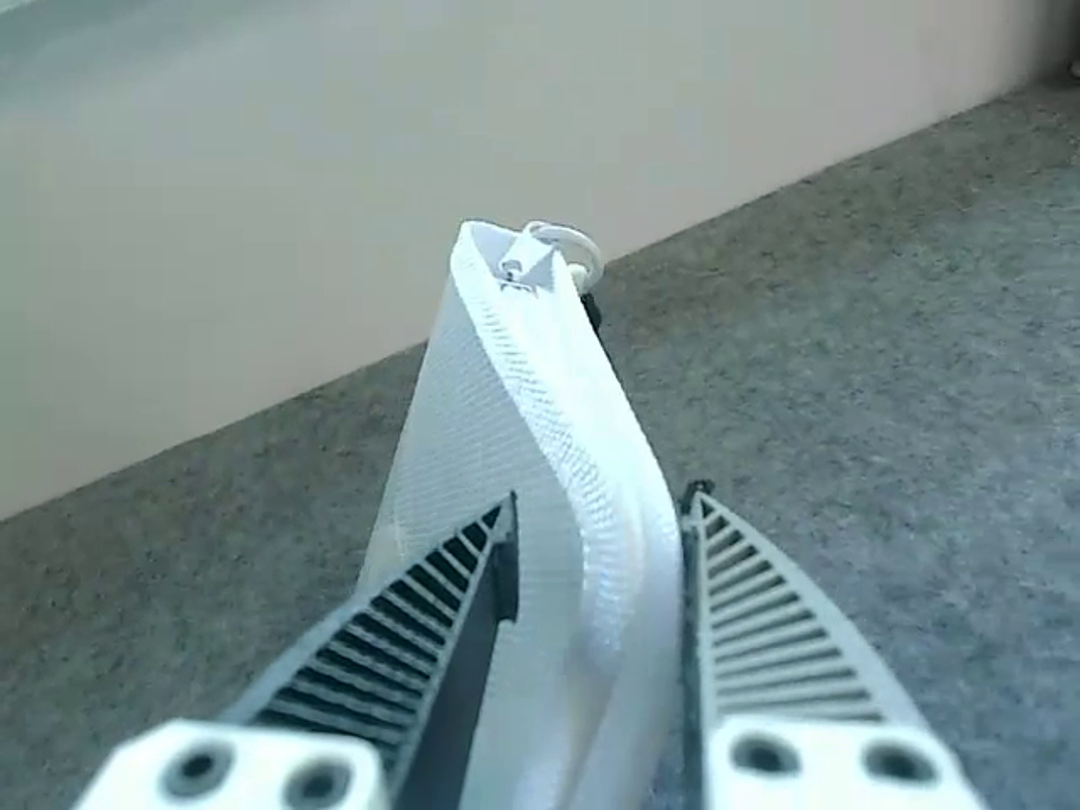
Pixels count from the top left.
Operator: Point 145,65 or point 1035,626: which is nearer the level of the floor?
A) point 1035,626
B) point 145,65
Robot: A
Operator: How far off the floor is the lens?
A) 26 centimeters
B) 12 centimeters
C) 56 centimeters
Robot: A
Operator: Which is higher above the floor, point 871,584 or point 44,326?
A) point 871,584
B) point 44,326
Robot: B
